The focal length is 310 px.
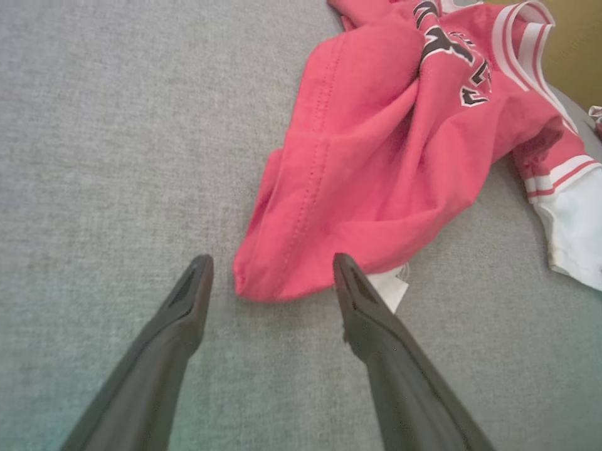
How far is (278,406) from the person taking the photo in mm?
105

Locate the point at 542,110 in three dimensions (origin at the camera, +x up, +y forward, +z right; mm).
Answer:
(64, 180, 133)

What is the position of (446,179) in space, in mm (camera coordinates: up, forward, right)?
(22, 156, 70)

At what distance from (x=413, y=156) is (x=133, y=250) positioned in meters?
0.137

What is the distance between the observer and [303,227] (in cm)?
11.4

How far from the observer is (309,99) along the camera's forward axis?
0.550 ft

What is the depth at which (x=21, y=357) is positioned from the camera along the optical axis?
0.074 metres

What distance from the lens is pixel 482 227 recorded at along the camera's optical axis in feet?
0.646

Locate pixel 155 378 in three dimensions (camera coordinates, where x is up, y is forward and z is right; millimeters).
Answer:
(-33, 61, -31)

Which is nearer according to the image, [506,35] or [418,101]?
[418,101]

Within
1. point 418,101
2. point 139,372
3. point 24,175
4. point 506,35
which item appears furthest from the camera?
point 506,35

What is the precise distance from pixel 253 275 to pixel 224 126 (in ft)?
0.245

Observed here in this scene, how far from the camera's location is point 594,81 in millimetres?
677

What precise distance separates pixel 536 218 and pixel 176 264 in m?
0.248

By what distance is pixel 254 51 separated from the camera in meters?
0.175

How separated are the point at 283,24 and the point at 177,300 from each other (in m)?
0.196

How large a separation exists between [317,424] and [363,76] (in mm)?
171

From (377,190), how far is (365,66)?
0.246 ft

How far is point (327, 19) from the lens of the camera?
234 mm

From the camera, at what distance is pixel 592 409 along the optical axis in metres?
0.193

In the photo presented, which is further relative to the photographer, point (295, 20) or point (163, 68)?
point (295, 20)

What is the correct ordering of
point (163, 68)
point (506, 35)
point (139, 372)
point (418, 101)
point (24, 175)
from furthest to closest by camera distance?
1. point (506, 35)
2. point (418, 101)
3. point (163, 68)
4. point (24, 175)
5. point (139, 372)

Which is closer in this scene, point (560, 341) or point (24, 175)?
point (24, 175)
